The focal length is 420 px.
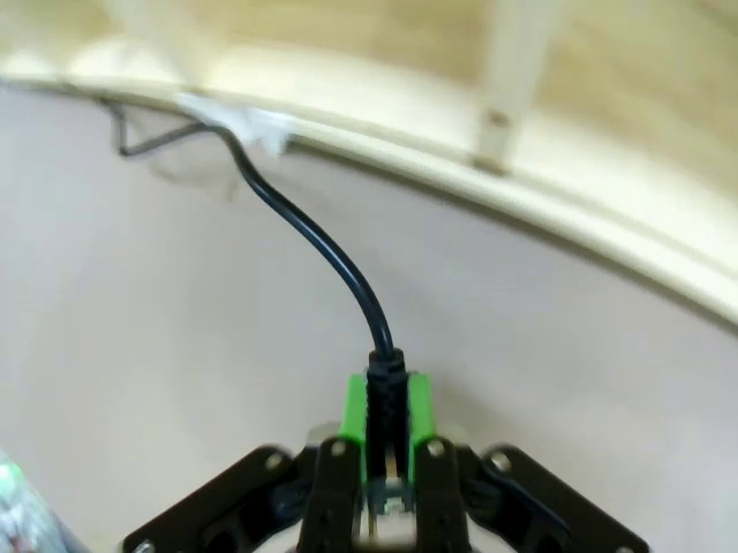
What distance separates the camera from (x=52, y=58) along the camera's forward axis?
0.812ft

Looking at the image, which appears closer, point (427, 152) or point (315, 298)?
point (427, 152)

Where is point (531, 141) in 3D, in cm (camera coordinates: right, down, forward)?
(8.0, -7.2, 18.8)

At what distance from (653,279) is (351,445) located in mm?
233

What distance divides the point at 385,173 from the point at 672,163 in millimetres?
180

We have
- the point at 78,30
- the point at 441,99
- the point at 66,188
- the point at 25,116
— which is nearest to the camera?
the point at 441,99

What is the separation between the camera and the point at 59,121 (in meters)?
0.36

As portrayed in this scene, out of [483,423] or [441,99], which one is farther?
[483,423]

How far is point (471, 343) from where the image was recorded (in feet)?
0.81

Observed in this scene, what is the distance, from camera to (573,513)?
0.245 ft

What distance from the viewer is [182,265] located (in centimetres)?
28.9

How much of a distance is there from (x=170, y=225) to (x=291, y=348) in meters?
0.14

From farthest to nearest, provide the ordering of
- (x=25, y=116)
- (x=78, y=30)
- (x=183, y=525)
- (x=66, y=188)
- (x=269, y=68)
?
(x=25, y=116) → (x=66, y=188) → (x=78, y=30) → (x=269, y=68) → (x=183, y=525)

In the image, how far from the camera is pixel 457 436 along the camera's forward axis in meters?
0.24

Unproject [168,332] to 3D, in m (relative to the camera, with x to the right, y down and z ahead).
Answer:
(-0.148, 0.034, 0.282)

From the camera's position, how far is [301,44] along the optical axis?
219mm

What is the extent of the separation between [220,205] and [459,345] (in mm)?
194

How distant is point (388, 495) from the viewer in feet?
0.36

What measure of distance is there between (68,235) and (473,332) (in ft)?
1.19

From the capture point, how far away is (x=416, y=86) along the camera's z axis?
0.664 feet

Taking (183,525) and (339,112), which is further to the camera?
(339,112)

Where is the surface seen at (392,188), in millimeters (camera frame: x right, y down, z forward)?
(15, -64, 270)

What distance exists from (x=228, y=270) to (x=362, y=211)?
4.01 inches
